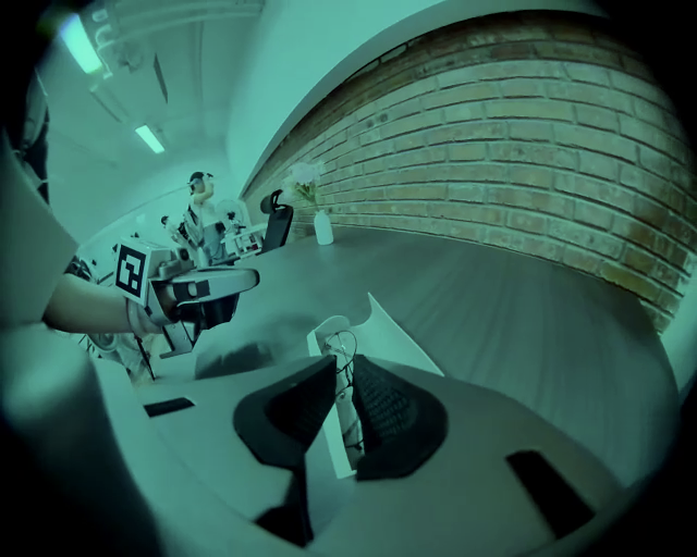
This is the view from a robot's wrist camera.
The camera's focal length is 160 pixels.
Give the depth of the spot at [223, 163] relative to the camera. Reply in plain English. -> From the lens, the spot at [223, 163] is about 2720 millimetres away.
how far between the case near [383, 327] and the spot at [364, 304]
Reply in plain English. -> Measured point to point, the case near [383, 327] and the spot at [364, 304] are 92 millimetres apart.
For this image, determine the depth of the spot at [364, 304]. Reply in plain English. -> By my estimate, the spot at [364, 304] is 279 millimetres from the camera.
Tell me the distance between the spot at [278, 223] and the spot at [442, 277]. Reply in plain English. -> The spot at [278, 223] and the spot at [442, 277] are 1140 millimetres apart.
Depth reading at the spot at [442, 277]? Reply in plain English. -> From where the picture was taken, the spot at [442, 277] is about 304 millimetres away.
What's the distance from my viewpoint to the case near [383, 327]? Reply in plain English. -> By my estimate, the case near [383, 327] is 189 millimetres from the camera.
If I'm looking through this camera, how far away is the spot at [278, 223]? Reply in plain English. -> The distance from the camera to the spot at [278, 223] is 1119 millimetres.
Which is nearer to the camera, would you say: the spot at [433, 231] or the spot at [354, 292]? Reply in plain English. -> Measured from the camera, the closer of the spot at [433, 231] and the spot at [354, 292] is the spot at [354, 292].
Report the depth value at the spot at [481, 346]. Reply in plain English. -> The spot at [481, 346] lies at roughly 161 millimetres from the camera.
